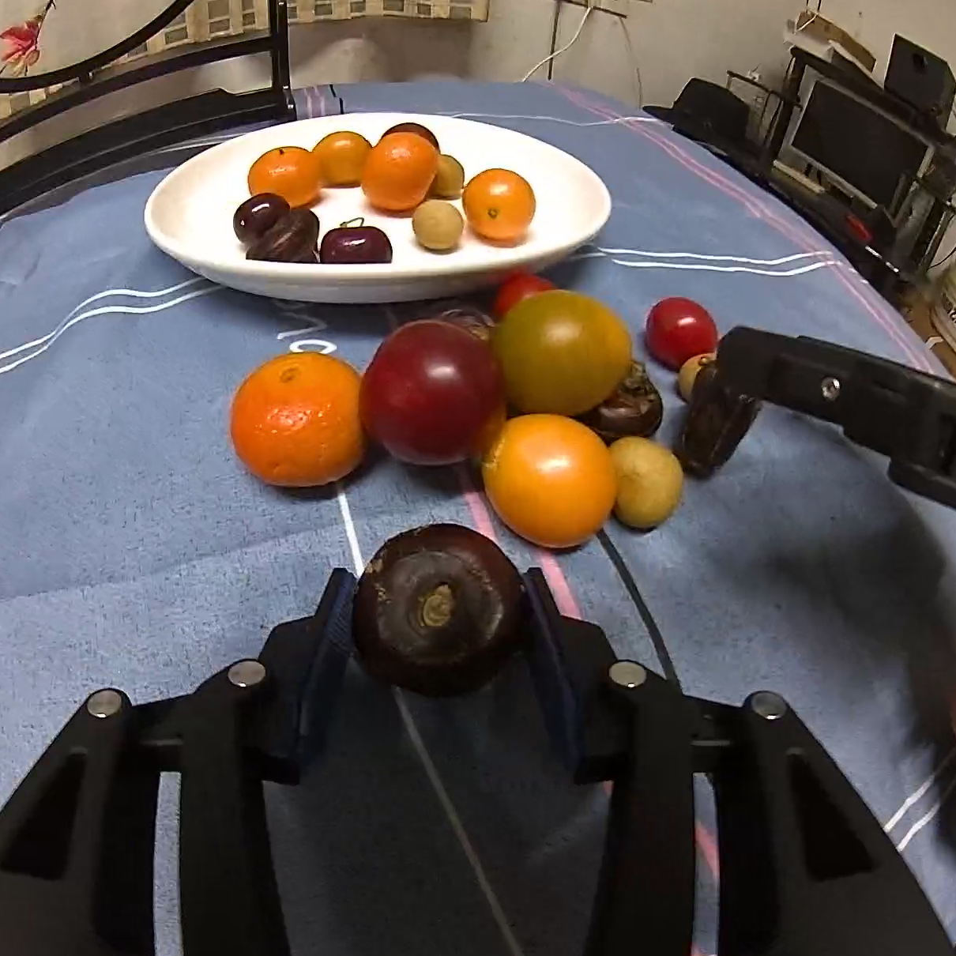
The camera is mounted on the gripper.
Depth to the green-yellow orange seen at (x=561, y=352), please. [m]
~0.124 meters

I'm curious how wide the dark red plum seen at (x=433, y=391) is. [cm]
~3.3 centimeters

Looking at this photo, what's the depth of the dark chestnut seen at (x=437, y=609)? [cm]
~10.6 centimeters

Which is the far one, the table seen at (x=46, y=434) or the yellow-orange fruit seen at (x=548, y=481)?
the table

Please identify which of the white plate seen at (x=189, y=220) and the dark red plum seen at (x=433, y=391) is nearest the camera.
the dark red plum

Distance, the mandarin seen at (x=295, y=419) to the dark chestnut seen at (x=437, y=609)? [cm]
~6.1 centimeters

